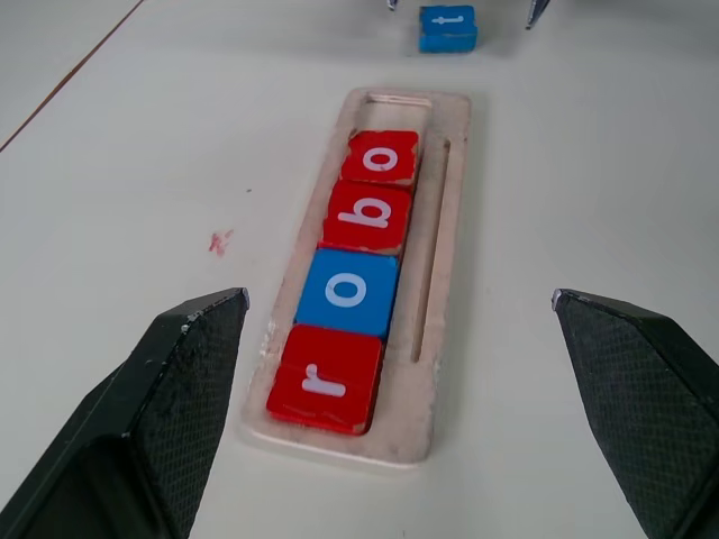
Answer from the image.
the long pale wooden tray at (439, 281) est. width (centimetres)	6
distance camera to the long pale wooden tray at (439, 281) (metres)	0.16
